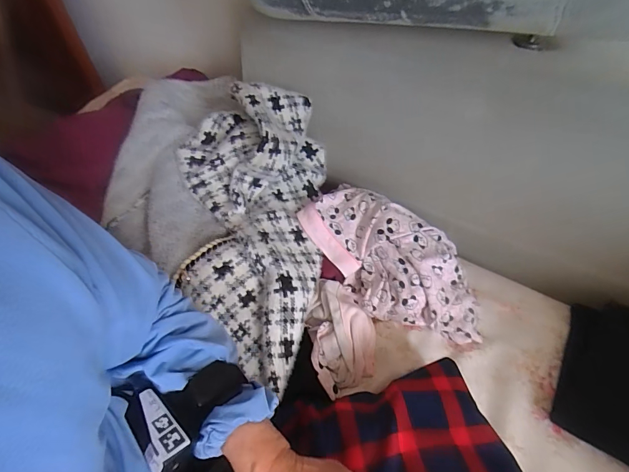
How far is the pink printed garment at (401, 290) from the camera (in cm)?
56.3
